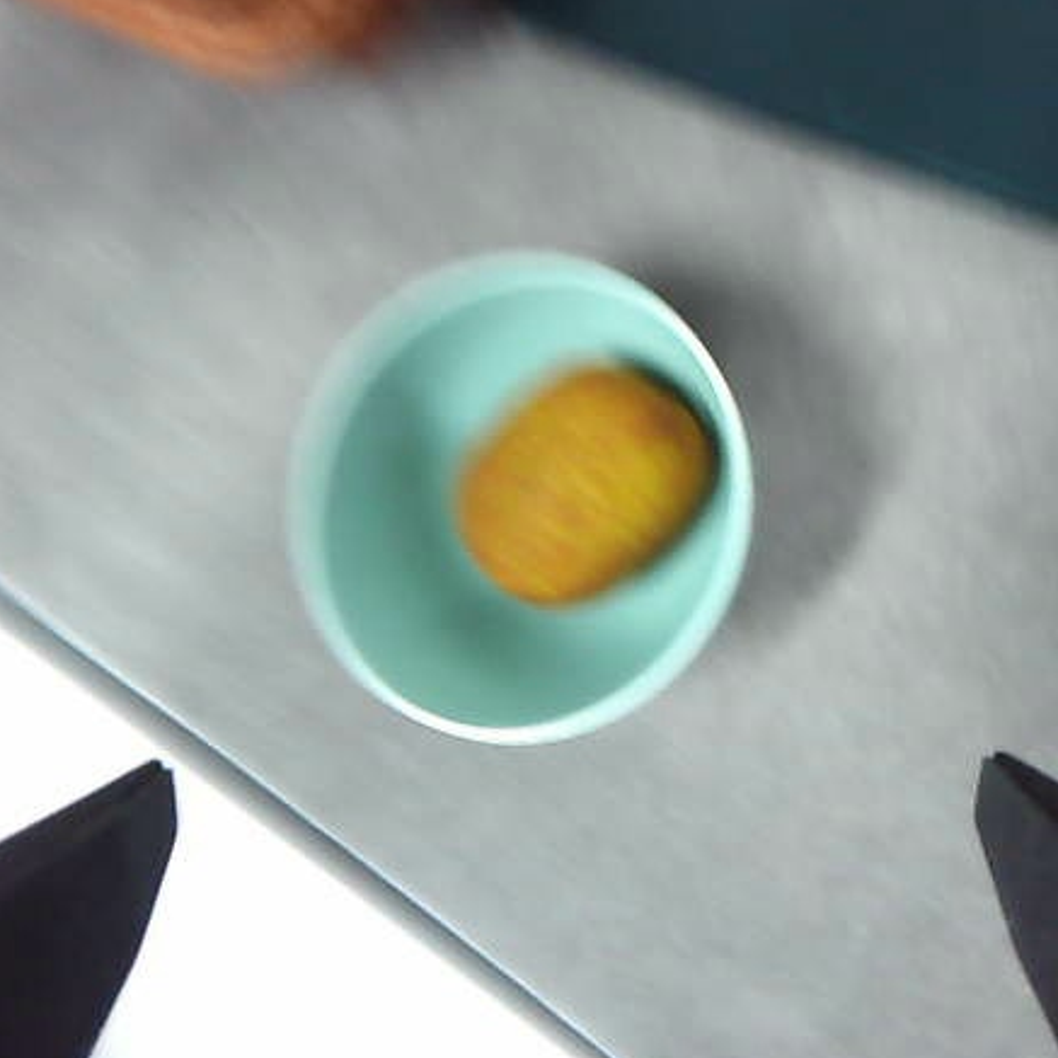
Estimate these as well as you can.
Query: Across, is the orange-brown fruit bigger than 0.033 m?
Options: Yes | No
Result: Yes
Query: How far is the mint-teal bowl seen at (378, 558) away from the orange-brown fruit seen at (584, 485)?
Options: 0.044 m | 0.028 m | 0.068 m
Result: 0.068 m
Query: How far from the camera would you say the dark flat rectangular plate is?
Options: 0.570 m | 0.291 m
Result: 0.291 m
